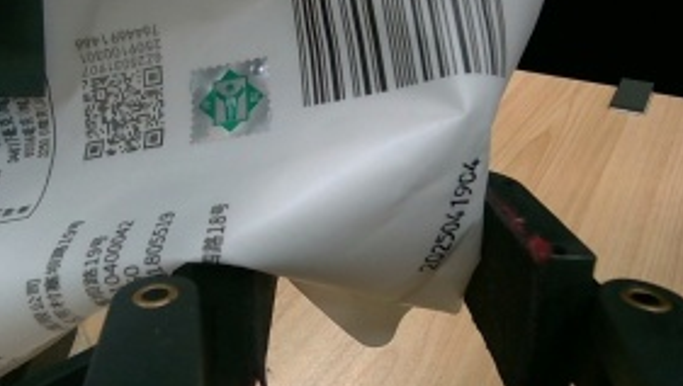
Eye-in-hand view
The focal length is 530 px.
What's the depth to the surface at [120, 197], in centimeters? 7.0 cm
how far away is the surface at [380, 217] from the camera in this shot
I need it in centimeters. 6.8 cm
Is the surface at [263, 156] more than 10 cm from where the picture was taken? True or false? false
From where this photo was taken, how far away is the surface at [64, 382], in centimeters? 6.4 cm
